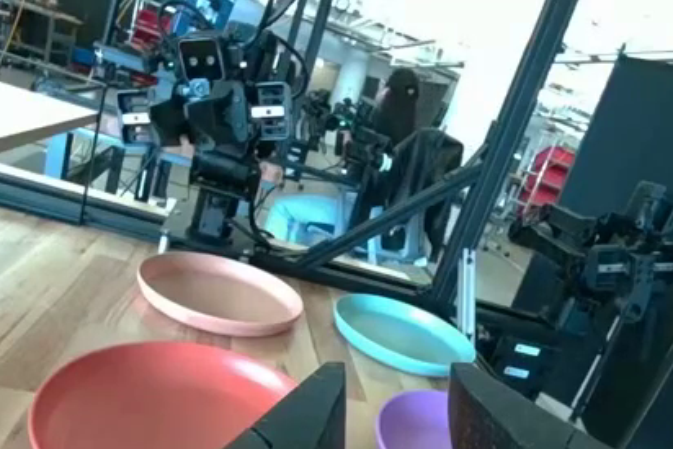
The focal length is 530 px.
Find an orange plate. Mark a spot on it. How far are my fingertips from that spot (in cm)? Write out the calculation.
Where the fingertips would meet: at (405, 387), depth: about 11.0 cm
Orange plate: at (219, 296), depth: about 62.3 cm
Forward = object depth - fingertip depth = 62.3 - 11.0 = 51.3 cm
Right of the fingertips: about -17.0 cm
Down from the fingertips: about -1.7 cm
Distance = sqrt(forward^2 + right^2 + down^2) = sqrt(51.3^2 + (-17.0)^2 + (-1.7)^2) = 54.1 cm
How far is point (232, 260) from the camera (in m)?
0.73
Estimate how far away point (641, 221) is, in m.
0.81
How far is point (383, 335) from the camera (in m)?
0.68
